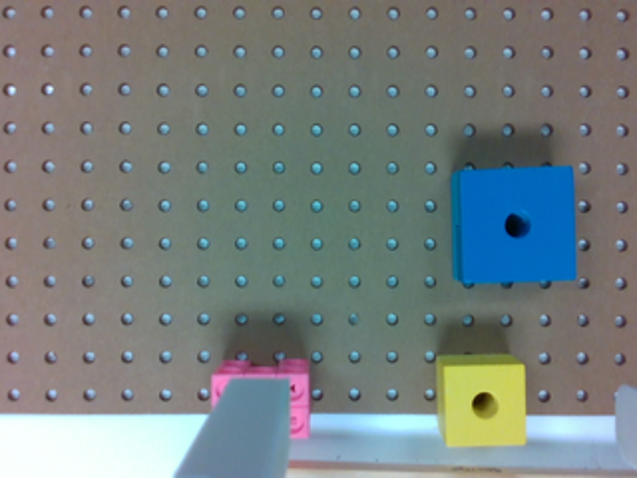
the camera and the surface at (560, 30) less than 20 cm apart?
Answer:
no
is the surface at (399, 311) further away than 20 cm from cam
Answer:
yes
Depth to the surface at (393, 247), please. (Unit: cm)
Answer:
41.0
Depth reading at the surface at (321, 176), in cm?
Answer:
40.7
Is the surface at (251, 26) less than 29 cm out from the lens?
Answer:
no
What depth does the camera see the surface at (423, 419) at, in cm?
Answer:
41.5
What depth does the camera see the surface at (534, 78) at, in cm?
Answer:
40.6
